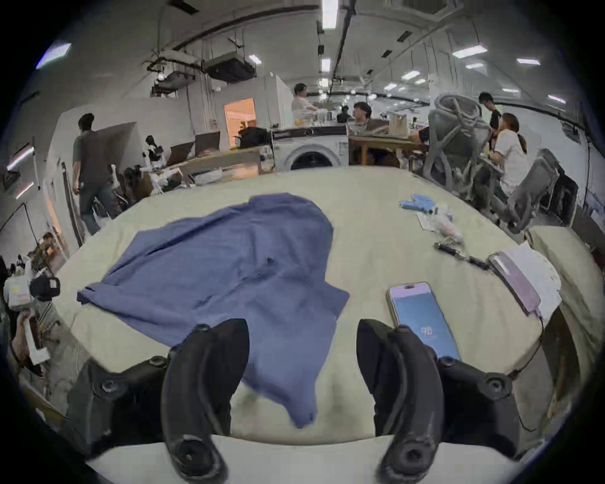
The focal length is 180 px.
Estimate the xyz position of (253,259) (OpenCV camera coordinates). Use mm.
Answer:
(-88, 31, 316)

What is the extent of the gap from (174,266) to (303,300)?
0.29 m

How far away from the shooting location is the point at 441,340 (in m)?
0.15

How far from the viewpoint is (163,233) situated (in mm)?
458

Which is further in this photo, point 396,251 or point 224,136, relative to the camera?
point 224,136

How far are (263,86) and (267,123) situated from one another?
138.4 centimetres

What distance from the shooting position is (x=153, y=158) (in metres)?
2.60

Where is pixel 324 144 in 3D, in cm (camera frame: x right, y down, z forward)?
(17.0, -74.6, 123.1)

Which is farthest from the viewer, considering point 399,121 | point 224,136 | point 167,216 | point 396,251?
point 224,136

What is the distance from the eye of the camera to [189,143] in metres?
1.20

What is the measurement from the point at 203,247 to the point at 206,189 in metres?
0.72

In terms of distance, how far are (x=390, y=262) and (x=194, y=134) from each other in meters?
6.89

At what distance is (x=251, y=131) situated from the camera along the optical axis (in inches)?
46.65

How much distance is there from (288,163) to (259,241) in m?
1.18

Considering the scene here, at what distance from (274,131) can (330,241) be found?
4.102ft

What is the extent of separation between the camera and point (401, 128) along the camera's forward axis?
3.583 ft

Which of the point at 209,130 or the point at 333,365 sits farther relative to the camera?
the point at 209,130

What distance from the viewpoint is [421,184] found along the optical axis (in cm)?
67.1

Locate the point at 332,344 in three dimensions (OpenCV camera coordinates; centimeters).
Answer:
(3.5, 11.9, 18.4)

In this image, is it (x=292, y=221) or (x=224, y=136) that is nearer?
(x=292, y=221)

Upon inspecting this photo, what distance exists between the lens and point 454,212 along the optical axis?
1.401 feet

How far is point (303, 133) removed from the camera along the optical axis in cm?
119.8

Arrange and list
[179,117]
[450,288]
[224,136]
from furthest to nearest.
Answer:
[224,136] → [179,117] → [450,288]
